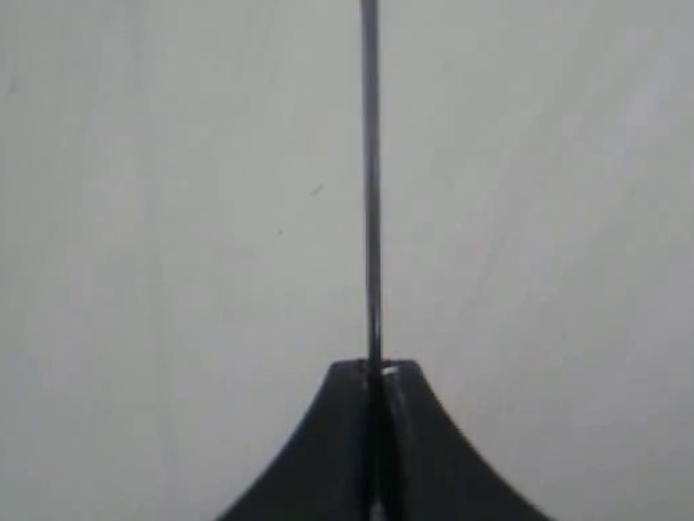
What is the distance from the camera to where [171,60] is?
6.61 inches

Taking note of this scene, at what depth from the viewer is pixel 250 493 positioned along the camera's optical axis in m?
0.077

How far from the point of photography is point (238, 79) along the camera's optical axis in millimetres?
169

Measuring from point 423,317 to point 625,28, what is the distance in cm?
9.4

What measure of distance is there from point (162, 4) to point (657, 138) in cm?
12.9

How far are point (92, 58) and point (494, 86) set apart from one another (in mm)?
103

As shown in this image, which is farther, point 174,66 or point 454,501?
point 174,66

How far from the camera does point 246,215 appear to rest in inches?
7.30

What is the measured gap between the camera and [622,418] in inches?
8.09

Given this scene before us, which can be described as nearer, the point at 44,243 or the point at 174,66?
the point at 174,66

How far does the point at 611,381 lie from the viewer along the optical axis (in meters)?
0.200

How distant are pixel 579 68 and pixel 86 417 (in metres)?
0.184

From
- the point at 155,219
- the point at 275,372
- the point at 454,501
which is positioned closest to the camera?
the point at 454,501

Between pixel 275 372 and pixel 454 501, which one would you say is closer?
pixel 454 501

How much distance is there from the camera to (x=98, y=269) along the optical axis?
19.7cm

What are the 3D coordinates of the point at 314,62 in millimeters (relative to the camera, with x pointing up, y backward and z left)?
(50, -165, 8)

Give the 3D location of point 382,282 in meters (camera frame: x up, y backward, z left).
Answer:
(-0.006, -0.191, -0.010)

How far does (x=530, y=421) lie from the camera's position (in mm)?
209

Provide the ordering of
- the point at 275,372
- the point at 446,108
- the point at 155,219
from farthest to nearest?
the point at 275,372 > the point at 155,219 > the point at 446,108

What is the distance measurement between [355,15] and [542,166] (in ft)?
0.204

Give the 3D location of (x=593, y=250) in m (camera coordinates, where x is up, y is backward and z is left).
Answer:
(0.003, -0.182, -0.069)

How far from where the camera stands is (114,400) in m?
0.218

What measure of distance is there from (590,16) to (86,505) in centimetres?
22.4
